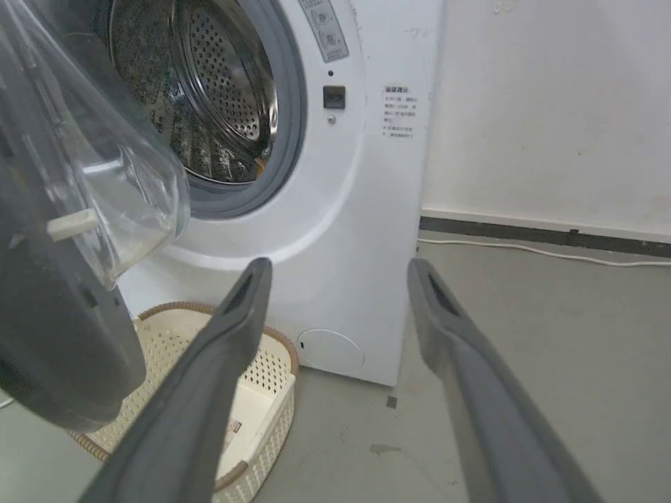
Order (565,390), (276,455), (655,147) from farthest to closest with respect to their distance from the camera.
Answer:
(655,147) > (565,390) > (276,455)

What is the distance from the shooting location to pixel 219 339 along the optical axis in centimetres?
8.0

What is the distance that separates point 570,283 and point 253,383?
74.9 cm

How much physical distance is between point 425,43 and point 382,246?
21.3 centimetres

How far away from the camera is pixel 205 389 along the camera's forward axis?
0.068m

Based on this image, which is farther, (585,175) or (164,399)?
(585,175)

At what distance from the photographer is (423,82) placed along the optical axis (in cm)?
29.8

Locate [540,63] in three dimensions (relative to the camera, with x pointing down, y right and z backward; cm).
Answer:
(-39.4, 43.0, -70.6)

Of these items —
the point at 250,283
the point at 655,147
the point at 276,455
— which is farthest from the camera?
the point at 655,147

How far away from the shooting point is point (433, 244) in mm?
955

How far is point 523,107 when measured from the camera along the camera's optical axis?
29.94 inches

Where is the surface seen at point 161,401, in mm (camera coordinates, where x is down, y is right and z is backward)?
(29, -33, -64)

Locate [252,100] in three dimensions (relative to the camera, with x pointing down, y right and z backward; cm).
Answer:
(-34.3, -18.8, -76.5)

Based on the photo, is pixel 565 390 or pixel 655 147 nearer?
pixel 565 390

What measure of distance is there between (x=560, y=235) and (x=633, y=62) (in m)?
0.408

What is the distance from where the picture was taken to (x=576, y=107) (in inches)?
28.77

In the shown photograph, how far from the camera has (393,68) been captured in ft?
0.979

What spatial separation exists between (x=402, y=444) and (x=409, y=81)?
0.513 metres

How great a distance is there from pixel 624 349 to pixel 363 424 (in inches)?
20.90

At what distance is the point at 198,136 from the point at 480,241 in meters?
0.769

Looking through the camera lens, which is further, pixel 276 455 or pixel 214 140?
pixel 214 140

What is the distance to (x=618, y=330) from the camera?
0.691 metres

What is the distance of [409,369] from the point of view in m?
0.643
